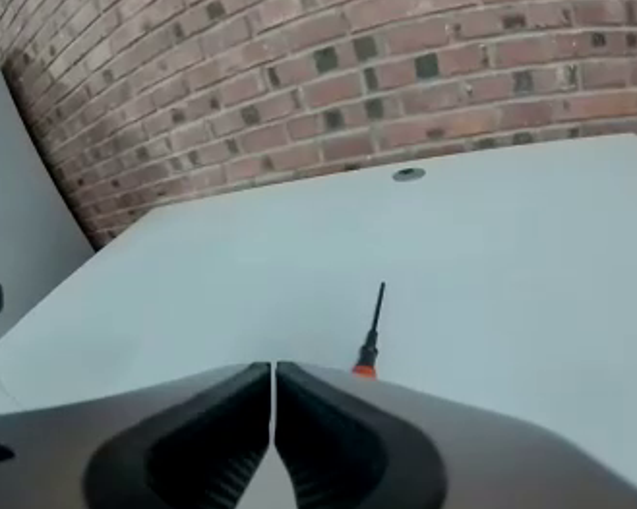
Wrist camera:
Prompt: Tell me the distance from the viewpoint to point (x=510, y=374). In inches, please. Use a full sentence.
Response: Point (x=510, y=374) is at a depth of 8.1 in.

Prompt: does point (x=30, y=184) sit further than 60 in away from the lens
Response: no

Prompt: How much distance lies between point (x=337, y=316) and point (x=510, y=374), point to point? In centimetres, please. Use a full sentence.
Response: Taking depth into account, point (x=337, y=316) and point (x=510, y=374) are 16.3 cm apart.

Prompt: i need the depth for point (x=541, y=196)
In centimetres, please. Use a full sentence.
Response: The depth of point (x=541, y=196) is 36.3 cm.

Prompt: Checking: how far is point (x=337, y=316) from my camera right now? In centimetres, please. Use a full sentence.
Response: Point (x=337, y=316) sits 30.2 cm from the camera.

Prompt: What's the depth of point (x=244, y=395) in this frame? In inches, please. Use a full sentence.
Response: Point (x=244, y=395) lies at roughly 3.8 in from the camera.

